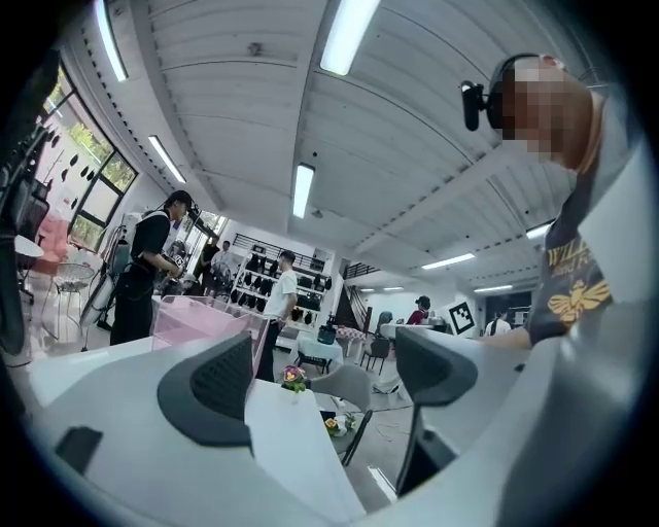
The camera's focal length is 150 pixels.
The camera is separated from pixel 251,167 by 215 cm.
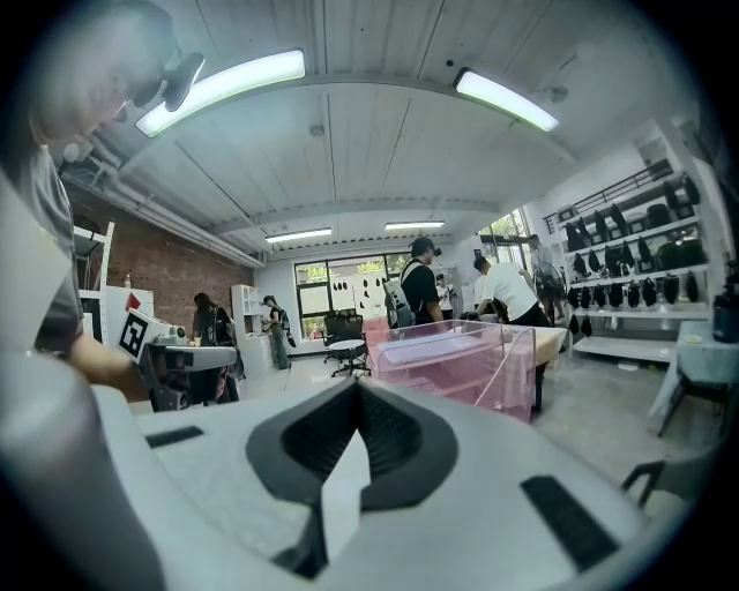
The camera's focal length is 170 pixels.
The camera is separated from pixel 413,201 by 282 cm.
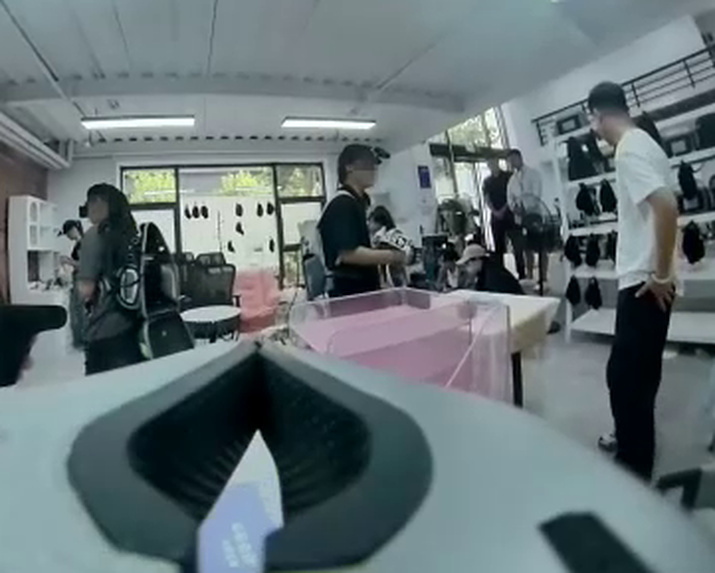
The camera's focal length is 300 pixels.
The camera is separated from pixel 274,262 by 456 cm.
